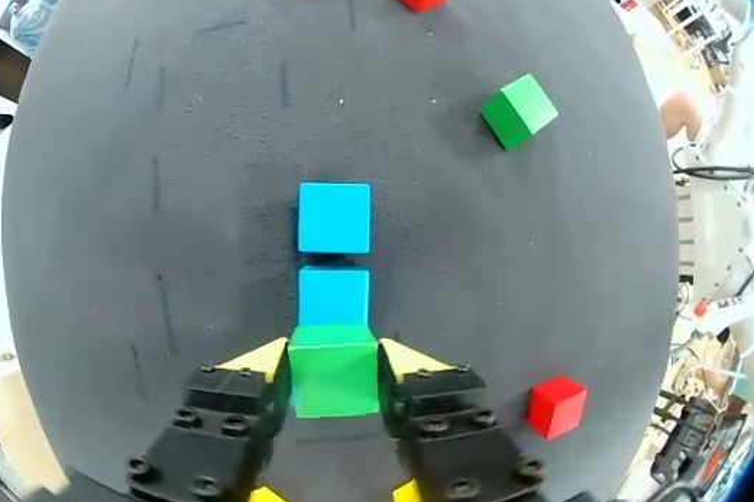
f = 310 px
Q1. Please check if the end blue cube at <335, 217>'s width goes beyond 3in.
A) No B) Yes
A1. A

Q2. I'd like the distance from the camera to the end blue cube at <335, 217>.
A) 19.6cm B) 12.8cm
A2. B

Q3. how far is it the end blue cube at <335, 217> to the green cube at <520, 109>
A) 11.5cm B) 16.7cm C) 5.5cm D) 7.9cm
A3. A

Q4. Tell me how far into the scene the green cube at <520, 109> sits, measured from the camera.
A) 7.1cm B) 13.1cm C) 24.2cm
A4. B

